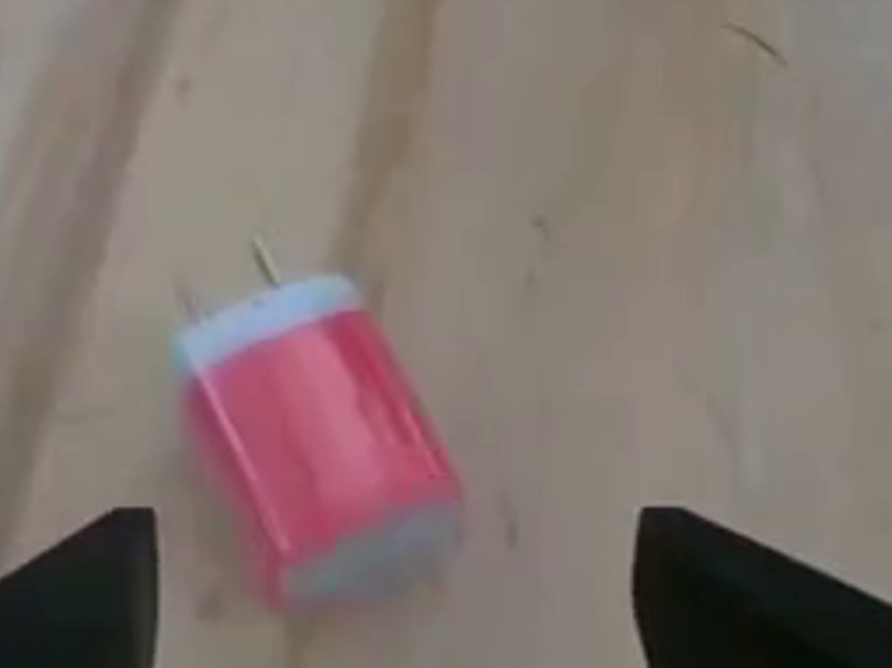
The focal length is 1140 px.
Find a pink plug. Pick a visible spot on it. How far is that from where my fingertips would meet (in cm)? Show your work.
Where the fingertips would meet: pixel (397, 554), depth ~ 10.9 cm
Pink plug: pixel (320, 438), depth ~ 13.9 cm
Forward = object depth - fingertip depth = 13.9 - 10.9 = 3.0 cm
Right of the fingertips ~ -0.7 cm
Down from the fingertips ~ -0.9 cm
Straight-line distance = sqrt(forward**2 + right**2 + down**2) = sqrt(3.0**2 + (-0.7)**2 + (-0.9)**2) = 3.2 cm
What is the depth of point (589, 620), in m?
0.157
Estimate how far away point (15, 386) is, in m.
0.179
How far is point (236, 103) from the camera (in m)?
0.201
